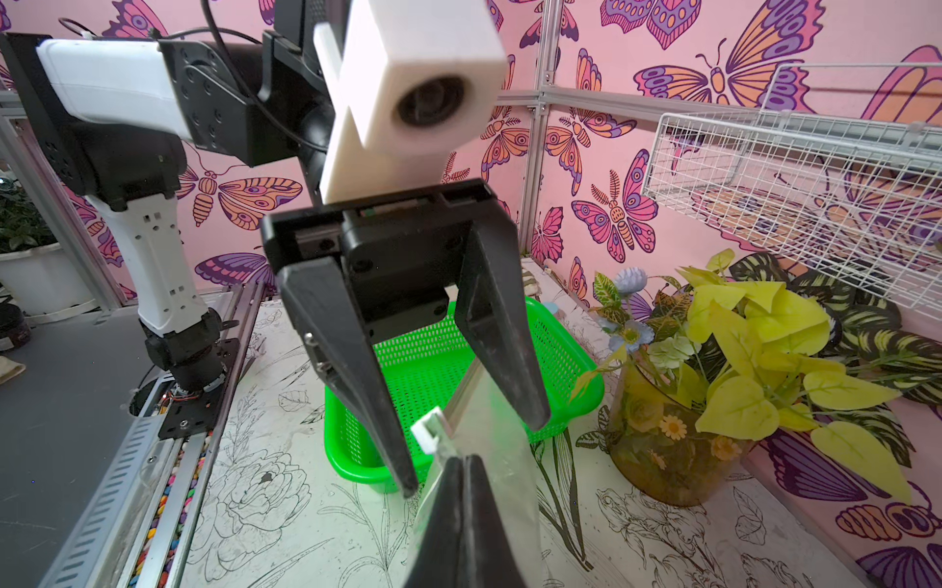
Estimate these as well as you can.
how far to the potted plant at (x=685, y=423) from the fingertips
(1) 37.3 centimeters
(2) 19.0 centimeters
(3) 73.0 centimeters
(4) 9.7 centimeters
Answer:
1
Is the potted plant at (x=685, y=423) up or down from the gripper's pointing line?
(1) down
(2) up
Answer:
1
